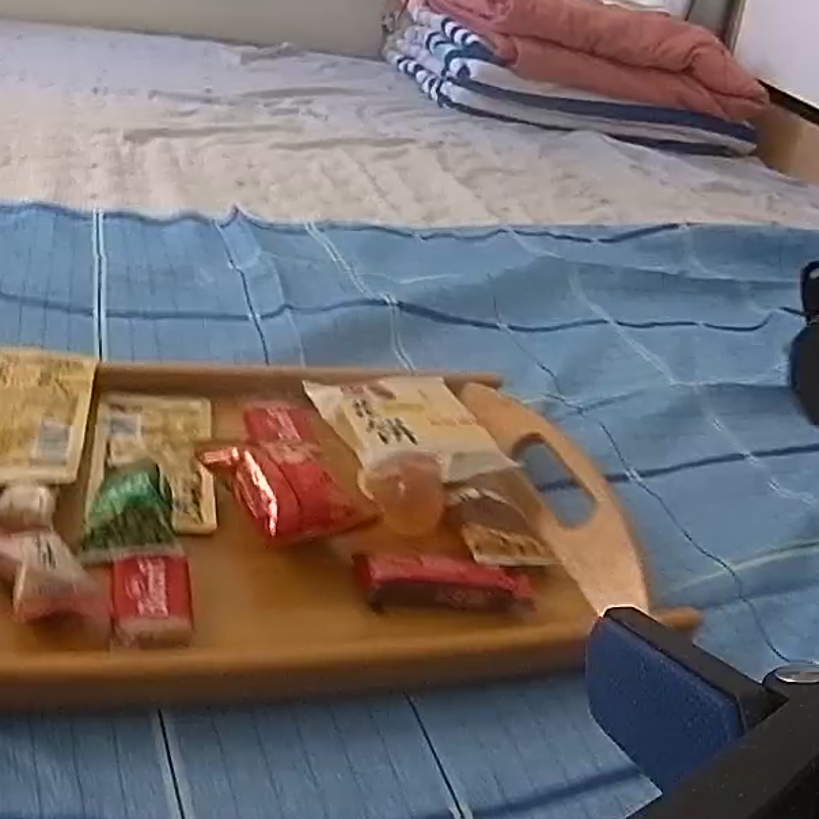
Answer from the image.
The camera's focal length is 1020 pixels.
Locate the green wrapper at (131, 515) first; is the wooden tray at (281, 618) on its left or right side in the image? right
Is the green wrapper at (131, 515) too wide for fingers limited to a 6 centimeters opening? No
